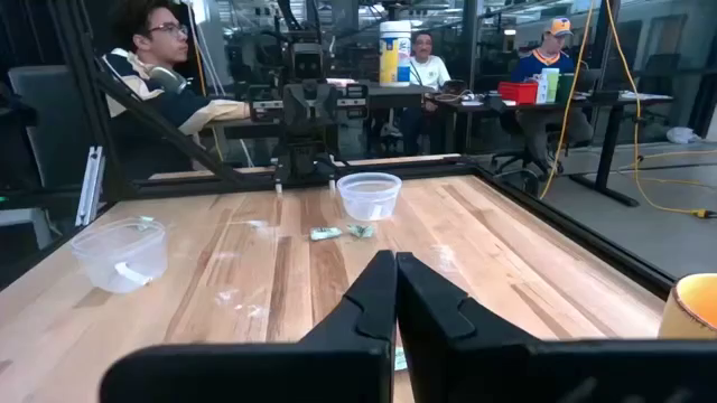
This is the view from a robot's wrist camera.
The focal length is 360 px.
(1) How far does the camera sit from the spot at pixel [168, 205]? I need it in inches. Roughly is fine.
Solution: 26 inches
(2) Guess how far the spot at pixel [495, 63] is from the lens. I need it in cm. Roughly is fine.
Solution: 361 centimeters
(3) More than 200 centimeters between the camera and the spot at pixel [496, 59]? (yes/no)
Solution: yes
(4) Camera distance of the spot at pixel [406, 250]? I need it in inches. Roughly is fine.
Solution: 19 inches
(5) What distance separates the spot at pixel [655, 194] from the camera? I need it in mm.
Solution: 2891 millimeters
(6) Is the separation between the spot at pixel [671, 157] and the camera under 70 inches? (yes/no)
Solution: no
